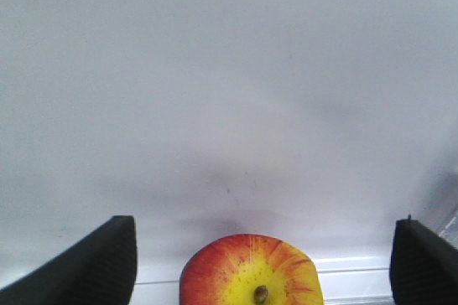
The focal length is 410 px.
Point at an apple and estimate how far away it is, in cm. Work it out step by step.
Pixel: (252, 304)
Opposite edges: (179, 296), (322, 296)
Size in pixels = 322 - 179 = 143 px
Actual size: about 6.3 cm
Depth = focal length * actual size / size in pixels = 410 * 6.3 / 143 = 18.1 cm
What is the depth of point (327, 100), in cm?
18.4
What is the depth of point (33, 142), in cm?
18.2
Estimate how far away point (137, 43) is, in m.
0.16
